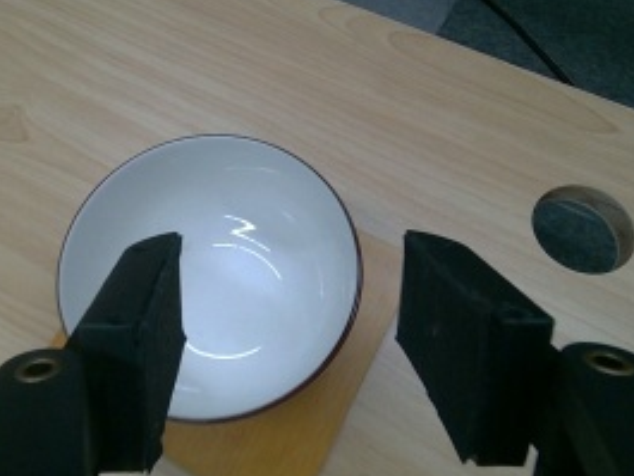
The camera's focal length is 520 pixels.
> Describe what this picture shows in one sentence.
A white bowl with a dark rim sits partly on a flat, orange-brown piece on a light wood-grain table, with two black gripper fingers reaching in from the bottom and a round hole in the table at the right.
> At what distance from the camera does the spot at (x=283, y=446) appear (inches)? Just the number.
9.2
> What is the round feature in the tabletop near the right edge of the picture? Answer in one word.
Hole
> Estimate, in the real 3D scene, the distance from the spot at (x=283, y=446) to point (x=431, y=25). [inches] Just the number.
45.7
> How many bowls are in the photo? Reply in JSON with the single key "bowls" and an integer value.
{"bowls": 1}
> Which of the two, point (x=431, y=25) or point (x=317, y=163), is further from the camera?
point (x=431, y=25)
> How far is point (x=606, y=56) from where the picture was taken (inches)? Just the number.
47.0
